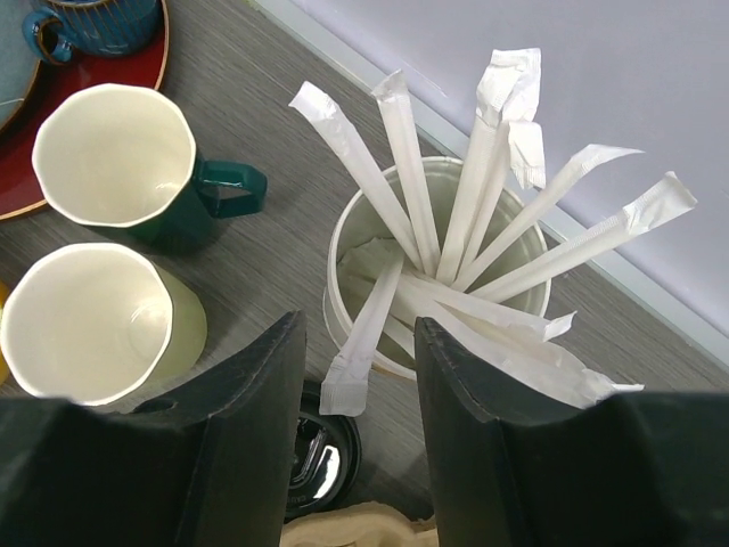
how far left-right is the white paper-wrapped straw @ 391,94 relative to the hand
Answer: 0.012 metres to the right
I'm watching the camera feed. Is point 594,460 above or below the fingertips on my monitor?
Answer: Below
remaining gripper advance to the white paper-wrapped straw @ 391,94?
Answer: Roughly 0.080 metres
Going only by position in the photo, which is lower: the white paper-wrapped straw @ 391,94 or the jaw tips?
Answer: The jaw tips
